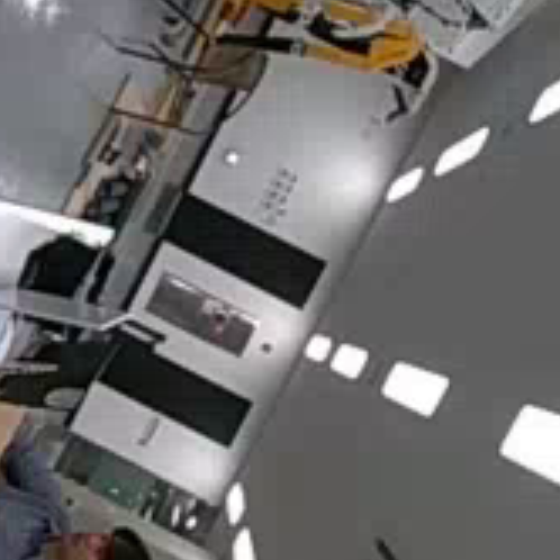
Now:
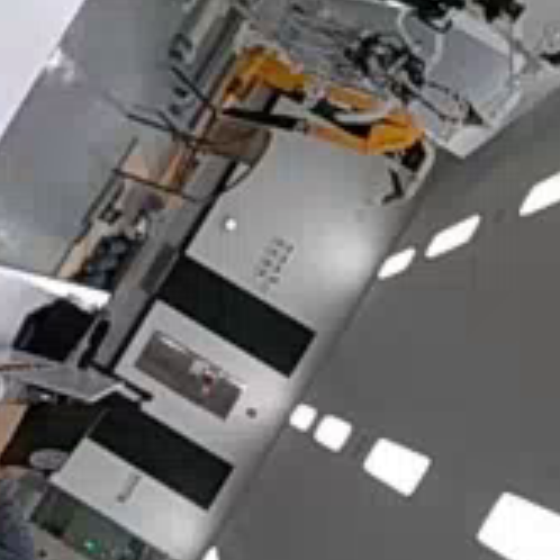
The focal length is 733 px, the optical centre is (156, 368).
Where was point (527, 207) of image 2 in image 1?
[537, 114]
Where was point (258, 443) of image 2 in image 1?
[274, 377]
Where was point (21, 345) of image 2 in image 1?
[26, 284]
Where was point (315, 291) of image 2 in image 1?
[323, 220]
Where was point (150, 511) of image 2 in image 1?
[171, 452]
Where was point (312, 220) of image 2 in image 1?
[314, 147]
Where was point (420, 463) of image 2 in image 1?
[438, 384]
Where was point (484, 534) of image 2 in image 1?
[506, 448]
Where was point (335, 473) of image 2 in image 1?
[354, 401]
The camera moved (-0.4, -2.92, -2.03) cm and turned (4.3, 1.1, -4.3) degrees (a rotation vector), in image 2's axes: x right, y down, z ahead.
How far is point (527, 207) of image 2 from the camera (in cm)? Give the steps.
Match in image 1: (537, 114)
Lens distortion: small
Without the rotation = (537, 114) rotated by (-4.3, -1.1, 4.3) degrees = (527, 204)
Disparity in y = 204 - 207 = -3 px, too small to triangulate
Estimated depth ~ 589.6 cm
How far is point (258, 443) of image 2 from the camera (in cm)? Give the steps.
Match in image 1: (274, 377)
Lens distortion: small
Without the rotation = (274, 377) rotated by (-4.3, -1.1, 4.3) degrees = (257, 440)
Disparity in y = 440 - 443 = -3 px, too small to triangulate
Estimated depth ~ 1069.7 cm
